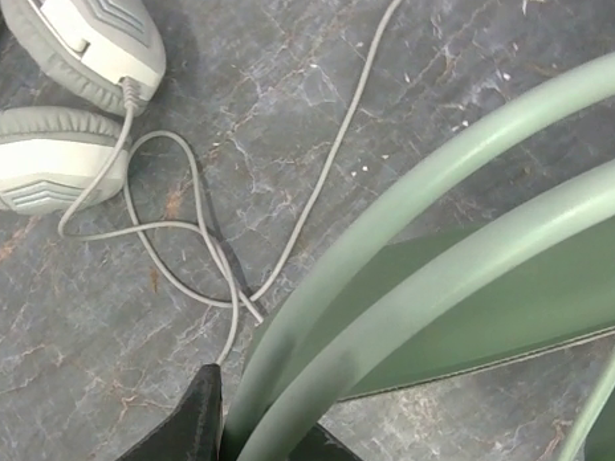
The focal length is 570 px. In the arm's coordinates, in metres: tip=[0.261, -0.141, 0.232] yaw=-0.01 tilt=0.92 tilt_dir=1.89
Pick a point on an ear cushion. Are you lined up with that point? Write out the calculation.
Ear cushion: at (58, 64)
Where the gripper would land, going straight down: (386, 327)
Gap right in the image ≈ -0.161 m
Gap up in the image ≈ 0.150 m
Image right, in the arm's axes = (cos(yaw), sin(yaw)) = (cos(-0.01), sin(-0.01)) = (1.000, -0.010)
Image up, in the arm's axes = (-sin(yaw), cos(yaw)) = (0.010, 1.000)
Move = gap right × image right + gap up × image up = -0.161 × (1.000, -0.010) + 0.150 × (0.010, 1.000) = (-0.160, 0.152) m
Goal = tip + move = (0.261, -0.141) + (-0.160, 0.152) = (0.101, 0.011) m
Length of the move = √((-0.160)² + 0.152²) = 0.221 m
Lined up (within 0.02 m)? 0.221 ≥ 0.02, so no
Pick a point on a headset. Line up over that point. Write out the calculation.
Headset: at (23, 156)
Where the gripper would land, going straight down: (386, 327)
Gap right in the image ≈ -0.187 m
Gap up in the image ≈ 0.102 m
Image right, in the arm's axes = (cos(yaw), sin(yaw)) = (cos(-0.01), sin(-0.01)) = (1.000, -0.010)
Image up, in the arm's axes = (-sin(yaw), cos(yaw)) = (0.010, 1.000)
Move = gap right × image right + gap up × image up = -0.187 × (1.000, -0.010) + 0.102 × (0.010, 1.000) = (-0.186, 0.104) m
Goal = tip + move = (0.261, -0.141) + (-0.186, 0.104) = (0.075, -0.037) m
Length of the move = √((-0.186)² + 0.104²) = 0.213 m
Lined up before moving (within 0.02 m)? 0.213 ≥ 0.02, so no
